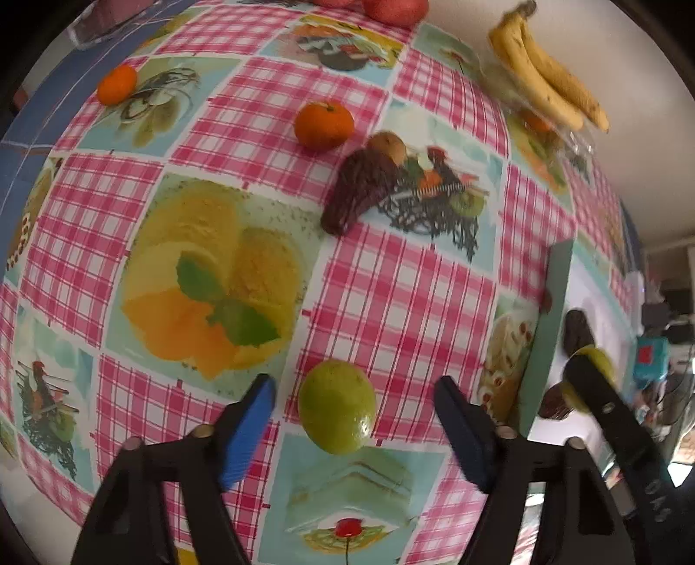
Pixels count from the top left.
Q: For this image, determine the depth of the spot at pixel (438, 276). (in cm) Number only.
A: 16.7
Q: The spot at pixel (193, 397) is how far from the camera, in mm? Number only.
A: 123
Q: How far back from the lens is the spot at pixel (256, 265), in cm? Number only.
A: 13.8
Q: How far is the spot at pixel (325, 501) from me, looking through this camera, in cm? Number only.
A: 13.7
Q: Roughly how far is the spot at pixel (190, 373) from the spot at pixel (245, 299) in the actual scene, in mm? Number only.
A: 53
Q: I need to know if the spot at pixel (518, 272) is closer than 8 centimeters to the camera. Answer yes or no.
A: No.
